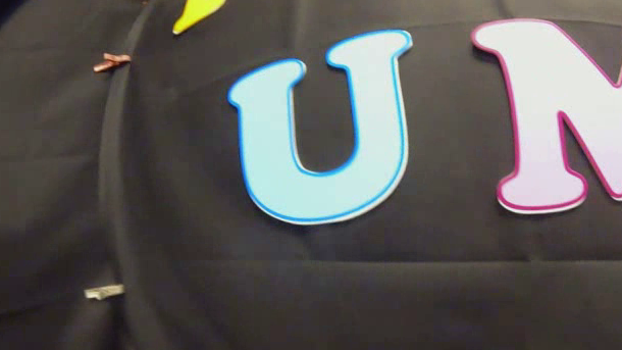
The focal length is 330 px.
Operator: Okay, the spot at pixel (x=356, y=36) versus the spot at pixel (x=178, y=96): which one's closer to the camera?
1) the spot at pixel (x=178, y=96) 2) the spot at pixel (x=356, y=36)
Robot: 2
